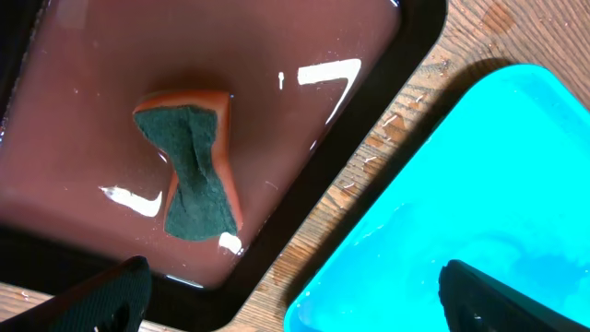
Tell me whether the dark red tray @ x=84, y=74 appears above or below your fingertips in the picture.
above
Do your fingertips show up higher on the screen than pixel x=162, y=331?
yes
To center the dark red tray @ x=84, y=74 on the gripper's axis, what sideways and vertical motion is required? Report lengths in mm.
left 121 mm and up 45 mm
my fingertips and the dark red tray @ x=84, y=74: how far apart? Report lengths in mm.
167 mm
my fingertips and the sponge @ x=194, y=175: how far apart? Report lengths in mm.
104 mm
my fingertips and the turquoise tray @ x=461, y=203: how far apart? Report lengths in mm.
214 mm
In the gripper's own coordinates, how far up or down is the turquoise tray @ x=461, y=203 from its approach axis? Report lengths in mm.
down 68 mm
